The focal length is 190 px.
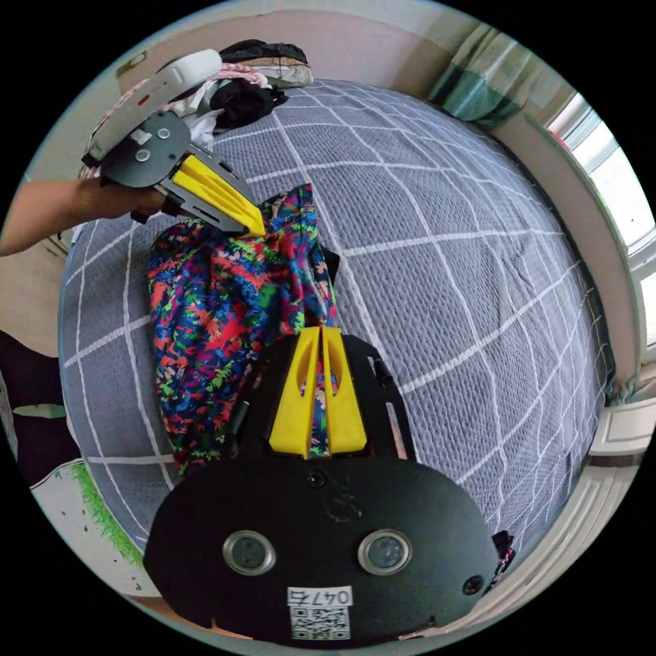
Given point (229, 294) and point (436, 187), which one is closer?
point (229, 294)

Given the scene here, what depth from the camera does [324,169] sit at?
0.757 feet

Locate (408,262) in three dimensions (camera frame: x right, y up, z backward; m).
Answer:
(0.100, 0.088, -0.223)

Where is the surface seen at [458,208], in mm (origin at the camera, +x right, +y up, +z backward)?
(236, 224, -260)

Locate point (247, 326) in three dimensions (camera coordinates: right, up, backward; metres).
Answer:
(-0.074, 0.004, -0.161)

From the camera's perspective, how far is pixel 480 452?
185mm

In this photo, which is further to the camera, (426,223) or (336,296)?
(426,223)

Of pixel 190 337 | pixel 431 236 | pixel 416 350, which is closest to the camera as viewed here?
pixel 190 337

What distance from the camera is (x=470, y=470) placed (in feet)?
0.582

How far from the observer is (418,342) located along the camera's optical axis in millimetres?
205

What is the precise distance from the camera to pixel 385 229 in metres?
0.226

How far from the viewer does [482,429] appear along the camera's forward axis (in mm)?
191

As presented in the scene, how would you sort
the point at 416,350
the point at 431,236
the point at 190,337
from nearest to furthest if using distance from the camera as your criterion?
the point at 190,337, the point at 416,350, the point at 431,236

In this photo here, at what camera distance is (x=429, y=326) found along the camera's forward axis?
0.212 m

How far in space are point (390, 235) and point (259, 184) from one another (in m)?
0.198

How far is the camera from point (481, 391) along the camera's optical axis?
0.656 ft

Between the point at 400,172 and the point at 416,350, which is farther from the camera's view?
the point at 400,172

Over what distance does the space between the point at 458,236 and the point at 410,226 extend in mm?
99

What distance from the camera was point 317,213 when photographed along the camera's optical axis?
8.41 inches

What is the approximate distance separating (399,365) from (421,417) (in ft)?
0.219

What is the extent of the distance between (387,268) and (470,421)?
22.4 cm

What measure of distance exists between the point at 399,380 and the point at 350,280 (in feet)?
0.395

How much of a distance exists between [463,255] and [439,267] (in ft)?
0.221
